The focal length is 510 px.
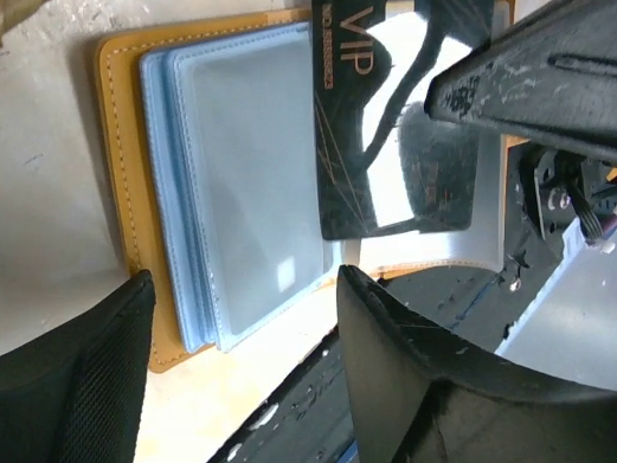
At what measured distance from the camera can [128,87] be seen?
0.125 meters

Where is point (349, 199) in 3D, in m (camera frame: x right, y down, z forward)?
(0.014, -0.011, 0.183)

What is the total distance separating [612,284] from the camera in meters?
0.445

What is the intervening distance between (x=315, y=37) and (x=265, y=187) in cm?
4.9

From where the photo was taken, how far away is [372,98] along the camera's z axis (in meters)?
0.169

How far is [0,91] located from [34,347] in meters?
0.063

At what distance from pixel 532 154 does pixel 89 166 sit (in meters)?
0.236

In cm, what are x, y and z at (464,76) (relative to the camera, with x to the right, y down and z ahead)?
(4.7, -4.7, 15.9)

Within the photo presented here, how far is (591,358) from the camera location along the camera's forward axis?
46.8cm

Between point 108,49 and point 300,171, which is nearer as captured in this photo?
point 108,49

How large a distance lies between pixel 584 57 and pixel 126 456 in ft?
0.523

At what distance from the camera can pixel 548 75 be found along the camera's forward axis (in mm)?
156

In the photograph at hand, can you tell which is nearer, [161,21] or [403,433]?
[403,433]

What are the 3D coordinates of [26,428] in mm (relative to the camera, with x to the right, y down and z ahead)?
(-34, 24, 59)

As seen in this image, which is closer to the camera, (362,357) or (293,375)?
(362,357)

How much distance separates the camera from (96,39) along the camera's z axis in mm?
122

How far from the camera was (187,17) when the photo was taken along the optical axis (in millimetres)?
137

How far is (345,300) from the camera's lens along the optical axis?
0.135m

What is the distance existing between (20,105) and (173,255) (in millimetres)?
57

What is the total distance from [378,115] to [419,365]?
10.7 cm

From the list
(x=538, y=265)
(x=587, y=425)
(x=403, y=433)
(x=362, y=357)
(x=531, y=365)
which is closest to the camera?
(x=587, y=425)

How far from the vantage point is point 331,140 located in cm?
17.2

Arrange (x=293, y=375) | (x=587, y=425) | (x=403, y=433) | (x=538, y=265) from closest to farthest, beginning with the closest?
(x=587, y=425) < (x=403, y=433) < (x=293, y=375) < (x=538, y=265)
